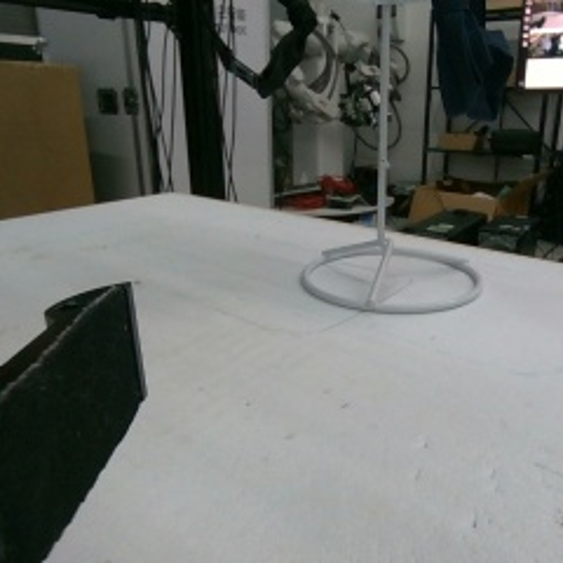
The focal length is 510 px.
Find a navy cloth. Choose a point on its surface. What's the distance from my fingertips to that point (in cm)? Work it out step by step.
Where the fingertips would meet: at (368, 310), depth ≈ 11.2 cm
Navy cloth: at (475, 62), depth ≈ 26.4 cm
Ahead = object depth - fingertip depth = 26.4 - 11.2 = 15.2 cm
Right of the fingertips ≈ 6.7 cm
Down from the fingertips ≈ -12.0 cm
Distance = √(ahead² + right² + down²) = √(15.2² + 6.7² + (-12.0)²) = 20.5 cm
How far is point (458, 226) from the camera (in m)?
1.764
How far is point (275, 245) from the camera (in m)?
0.485
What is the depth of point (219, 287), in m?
0.381
